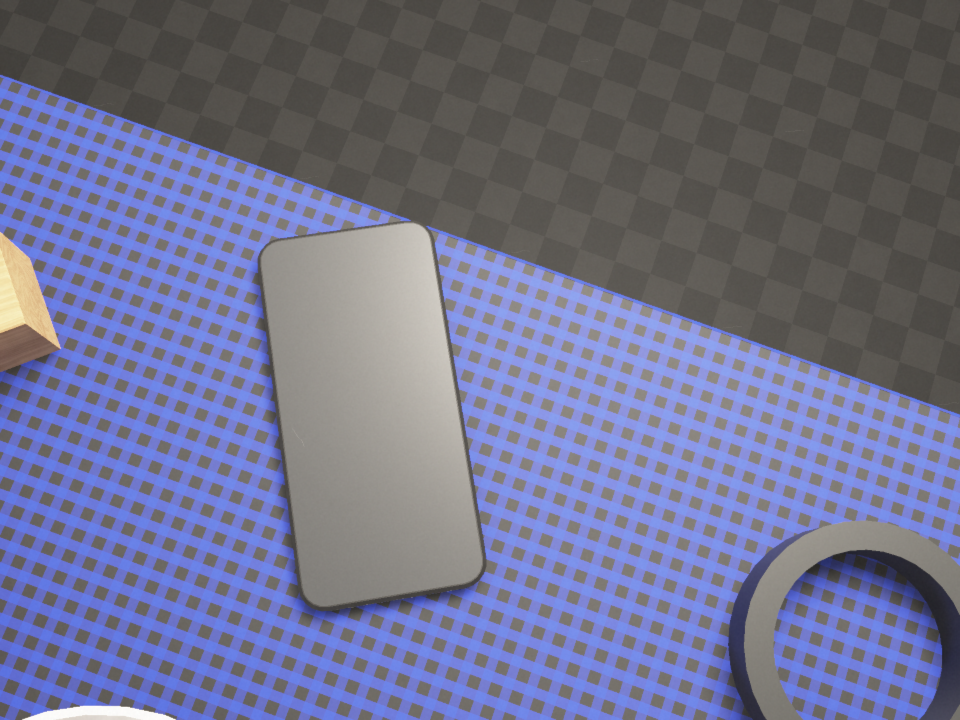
measured distance the phone @ x=369, y=416 to point x=292, y=265: 73 millimetres.
distance from camera to the phone @ x=369, y=416: 461 millimetres.
point x=213, y=610 distance from lens: 449 millimetres.
point x=213, y=610 to point x=423, y=431 straight line: 110 millimetres.
